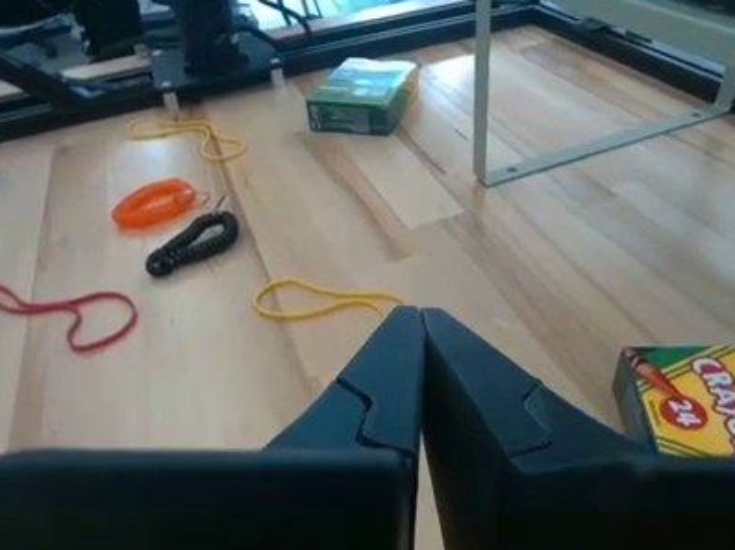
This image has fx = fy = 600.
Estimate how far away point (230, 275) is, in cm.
36.3
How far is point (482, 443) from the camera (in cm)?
6.6
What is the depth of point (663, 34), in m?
0.224
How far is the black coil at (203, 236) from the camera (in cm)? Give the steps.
Real span ≈ 6.0 cm
Endpoints: (147, 261), (237, 222)
Span in the image = √((237 − 147)² + (261 − 222)²) = 98 px
Depth = focal length × real span ÷ span in the image = 600 × 6.0 ÷ 98 = 36.7 cm
